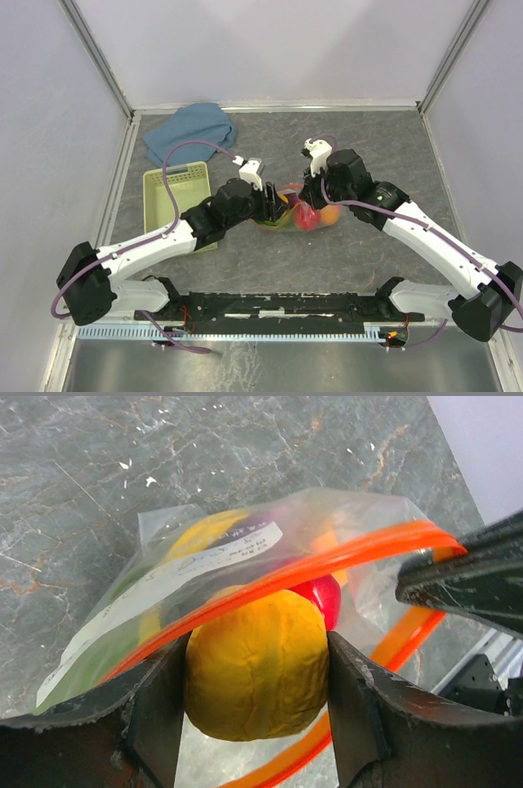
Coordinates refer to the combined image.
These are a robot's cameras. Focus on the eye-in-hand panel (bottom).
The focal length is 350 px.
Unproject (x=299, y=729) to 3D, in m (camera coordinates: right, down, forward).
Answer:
(0.013, 0.047, 0.119)

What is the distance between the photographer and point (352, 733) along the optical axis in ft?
0.32

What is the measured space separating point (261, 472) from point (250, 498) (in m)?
0.04

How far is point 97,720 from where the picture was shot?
62mm

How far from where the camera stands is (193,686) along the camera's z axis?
11.5 cm

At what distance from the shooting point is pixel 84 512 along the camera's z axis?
0.28 metres

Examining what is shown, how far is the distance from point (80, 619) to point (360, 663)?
237mm

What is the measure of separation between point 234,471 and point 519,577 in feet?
0.98

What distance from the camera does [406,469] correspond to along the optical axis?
1.645ft

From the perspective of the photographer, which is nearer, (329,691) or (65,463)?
(329,691)

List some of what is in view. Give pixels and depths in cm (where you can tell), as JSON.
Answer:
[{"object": "zip-top bag", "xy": [194, 556]}, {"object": "table", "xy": [106, 453], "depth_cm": 30.2}]

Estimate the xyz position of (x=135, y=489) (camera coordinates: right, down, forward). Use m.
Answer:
(-0.112, -0.091, 0.309)

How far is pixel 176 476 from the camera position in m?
0.33

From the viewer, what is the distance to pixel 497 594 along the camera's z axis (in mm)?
121

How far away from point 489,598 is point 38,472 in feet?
1.04

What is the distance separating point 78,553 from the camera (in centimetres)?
27.7

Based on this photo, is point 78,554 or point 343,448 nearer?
point 78,554

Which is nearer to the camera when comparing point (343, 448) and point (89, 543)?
point (89, 543)
